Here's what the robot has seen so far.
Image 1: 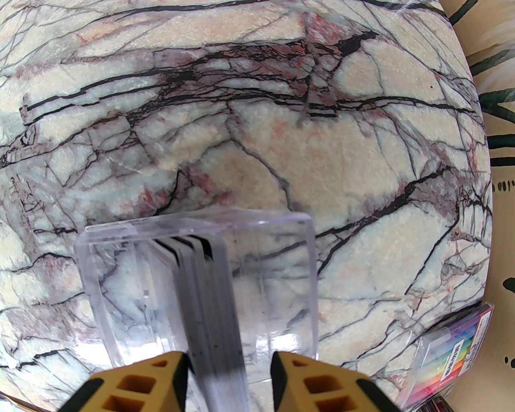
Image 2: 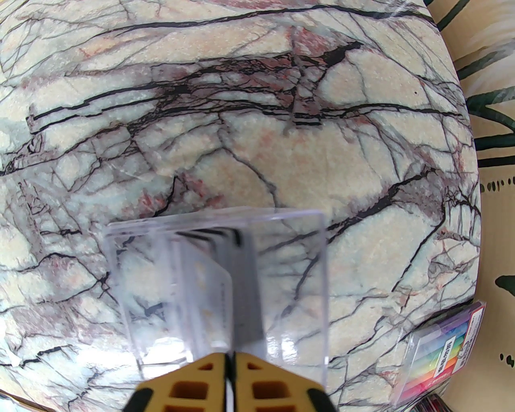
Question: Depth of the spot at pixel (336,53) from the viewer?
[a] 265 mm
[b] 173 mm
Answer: [b]

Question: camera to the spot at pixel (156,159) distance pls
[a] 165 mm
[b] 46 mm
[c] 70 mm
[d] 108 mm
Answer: [a]

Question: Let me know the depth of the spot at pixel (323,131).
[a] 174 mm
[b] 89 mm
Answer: [a]

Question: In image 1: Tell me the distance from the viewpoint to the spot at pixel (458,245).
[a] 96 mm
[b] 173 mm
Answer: [b]

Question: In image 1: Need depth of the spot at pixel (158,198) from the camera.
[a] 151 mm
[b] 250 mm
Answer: [a]

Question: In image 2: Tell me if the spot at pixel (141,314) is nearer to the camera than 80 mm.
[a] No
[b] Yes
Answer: [a]

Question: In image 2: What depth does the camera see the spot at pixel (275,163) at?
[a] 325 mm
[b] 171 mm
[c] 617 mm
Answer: [b]

